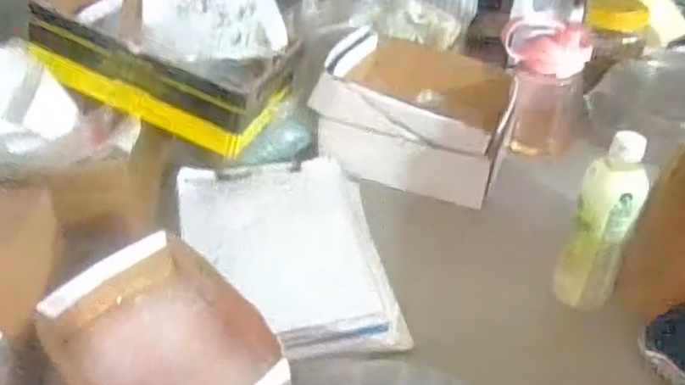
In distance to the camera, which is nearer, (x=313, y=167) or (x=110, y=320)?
(x=110, y=320)

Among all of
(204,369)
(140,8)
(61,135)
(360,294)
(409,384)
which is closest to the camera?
(409,384)

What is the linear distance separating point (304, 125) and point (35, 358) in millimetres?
446

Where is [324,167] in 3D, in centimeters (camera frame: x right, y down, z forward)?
(-2.5, -3.5, 88.3)

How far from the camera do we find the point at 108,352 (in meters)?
0.645

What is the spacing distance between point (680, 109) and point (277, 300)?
25.70 inches

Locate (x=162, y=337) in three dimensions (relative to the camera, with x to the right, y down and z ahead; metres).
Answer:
(-0.184, 0.149, 0.655)

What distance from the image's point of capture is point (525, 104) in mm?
975

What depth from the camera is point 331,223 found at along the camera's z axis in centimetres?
81.0

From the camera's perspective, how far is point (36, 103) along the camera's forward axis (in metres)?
0.782

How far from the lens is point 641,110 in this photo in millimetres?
949

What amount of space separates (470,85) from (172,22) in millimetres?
454

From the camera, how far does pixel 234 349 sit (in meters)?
0.649

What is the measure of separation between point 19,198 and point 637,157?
0.628 m

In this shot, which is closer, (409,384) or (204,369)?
(409,384)

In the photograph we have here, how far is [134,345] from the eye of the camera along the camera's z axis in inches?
25.60

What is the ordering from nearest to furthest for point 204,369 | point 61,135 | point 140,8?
1. point 204,369
2. point 61,135
3. point 140,8

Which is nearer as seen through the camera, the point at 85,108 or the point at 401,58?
the point at 85,108

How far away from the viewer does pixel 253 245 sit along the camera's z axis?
0.777m

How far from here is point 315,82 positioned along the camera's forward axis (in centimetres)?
88.5

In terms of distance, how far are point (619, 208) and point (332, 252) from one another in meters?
0.323

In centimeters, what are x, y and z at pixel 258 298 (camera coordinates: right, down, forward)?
(-9.4, 11.9, 71.3)

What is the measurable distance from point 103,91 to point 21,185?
193 millimetres
